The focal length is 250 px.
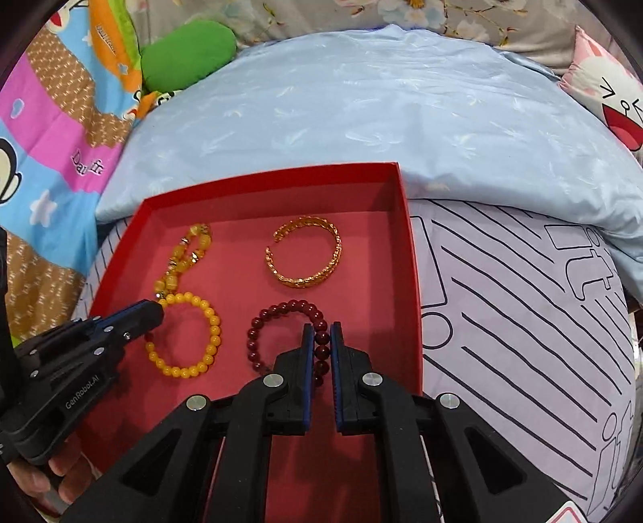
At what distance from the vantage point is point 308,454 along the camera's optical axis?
117mm

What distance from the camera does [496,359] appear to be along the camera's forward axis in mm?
123

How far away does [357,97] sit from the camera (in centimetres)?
25.0

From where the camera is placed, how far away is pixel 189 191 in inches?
7.55

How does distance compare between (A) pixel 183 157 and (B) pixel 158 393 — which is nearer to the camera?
(B) pixel 158 393

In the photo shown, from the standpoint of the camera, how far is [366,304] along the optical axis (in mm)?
160

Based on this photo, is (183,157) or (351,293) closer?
(351,293)

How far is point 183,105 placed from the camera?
1.324 feet

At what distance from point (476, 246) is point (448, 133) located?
0.374 ft

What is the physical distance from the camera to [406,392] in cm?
6.9

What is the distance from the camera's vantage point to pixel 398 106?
227 millimetres

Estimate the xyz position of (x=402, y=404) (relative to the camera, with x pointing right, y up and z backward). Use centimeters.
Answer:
(2.3, -3.9, -6.3)

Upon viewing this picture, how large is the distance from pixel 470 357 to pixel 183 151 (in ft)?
1.195

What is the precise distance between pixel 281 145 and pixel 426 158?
0.440 ft

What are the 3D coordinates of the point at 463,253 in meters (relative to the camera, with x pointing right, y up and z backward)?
(0.104, 0.013, -0.164)

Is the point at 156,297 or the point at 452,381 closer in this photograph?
the point at 452,381

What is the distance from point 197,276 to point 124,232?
92 millimetres
